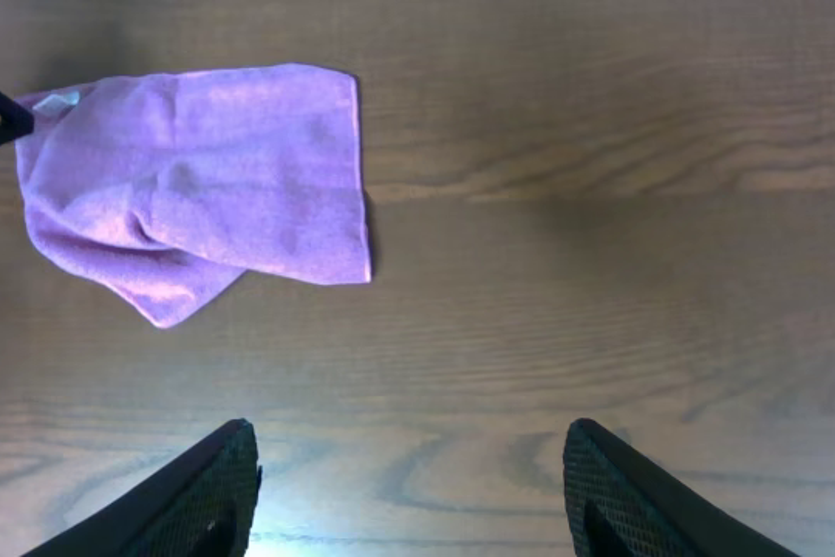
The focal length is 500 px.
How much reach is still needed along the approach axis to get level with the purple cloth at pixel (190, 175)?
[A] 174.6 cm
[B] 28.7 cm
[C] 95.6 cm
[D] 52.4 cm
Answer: [B]
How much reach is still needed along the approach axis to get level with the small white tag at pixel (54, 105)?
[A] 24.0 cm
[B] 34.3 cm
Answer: [B]
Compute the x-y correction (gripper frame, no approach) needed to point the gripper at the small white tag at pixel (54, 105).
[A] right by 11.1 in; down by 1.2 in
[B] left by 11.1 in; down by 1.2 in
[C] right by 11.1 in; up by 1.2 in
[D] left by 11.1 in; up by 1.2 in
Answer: [D]
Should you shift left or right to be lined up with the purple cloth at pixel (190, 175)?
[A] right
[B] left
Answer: [B]
